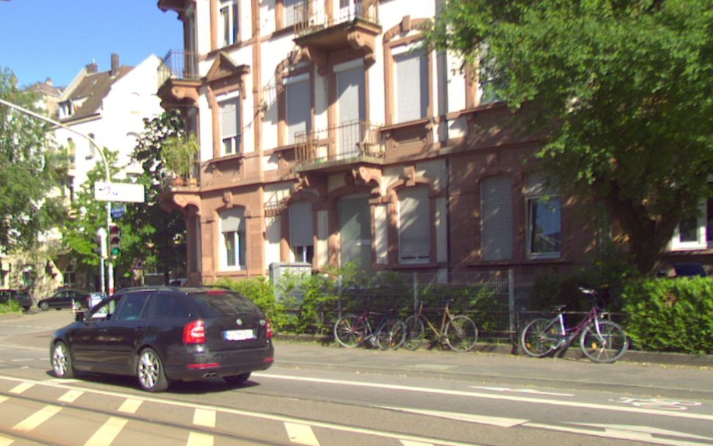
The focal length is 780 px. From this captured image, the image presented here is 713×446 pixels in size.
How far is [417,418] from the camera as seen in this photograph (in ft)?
28.8

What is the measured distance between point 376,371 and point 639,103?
568 centimetres

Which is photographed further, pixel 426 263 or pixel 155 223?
pixel 155 223

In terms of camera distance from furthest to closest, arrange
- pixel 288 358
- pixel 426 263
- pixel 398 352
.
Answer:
1. pixel 426 263
2. pixel 398 352
3. pixel 288 358

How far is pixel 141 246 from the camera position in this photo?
32144 millimetres

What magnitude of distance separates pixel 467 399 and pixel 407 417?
1.70m

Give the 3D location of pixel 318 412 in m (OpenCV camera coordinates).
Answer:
(-0.46, 2.24, 9.36)

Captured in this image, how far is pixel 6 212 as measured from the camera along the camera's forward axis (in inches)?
1444

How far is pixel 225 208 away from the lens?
84.1 feet

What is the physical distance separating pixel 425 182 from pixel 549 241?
11.6ft

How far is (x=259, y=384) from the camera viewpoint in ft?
32.0

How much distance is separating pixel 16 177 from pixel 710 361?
111ft

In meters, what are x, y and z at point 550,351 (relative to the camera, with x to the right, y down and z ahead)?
(3.25, 2.16, 13.91)

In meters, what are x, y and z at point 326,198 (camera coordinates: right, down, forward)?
(-0.92, -0.69, 23.33)

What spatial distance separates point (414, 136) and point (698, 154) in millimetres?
8690

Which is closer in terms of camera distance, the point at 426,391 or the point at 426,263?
the point at 426,391

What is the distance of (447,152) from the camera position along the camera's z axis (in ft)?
67.8

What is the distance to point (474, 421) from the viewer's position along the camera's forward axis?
8.50m

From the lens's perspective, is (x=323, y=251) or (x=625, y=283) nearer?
(x=625, y=283)

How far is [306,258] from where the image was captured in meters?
24.1

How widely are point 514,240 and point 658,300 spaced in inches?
268

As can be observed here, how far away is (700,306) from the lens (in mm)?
12420

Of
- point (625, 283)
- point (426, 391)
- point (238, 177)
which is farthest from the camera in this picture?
point (238, 177)
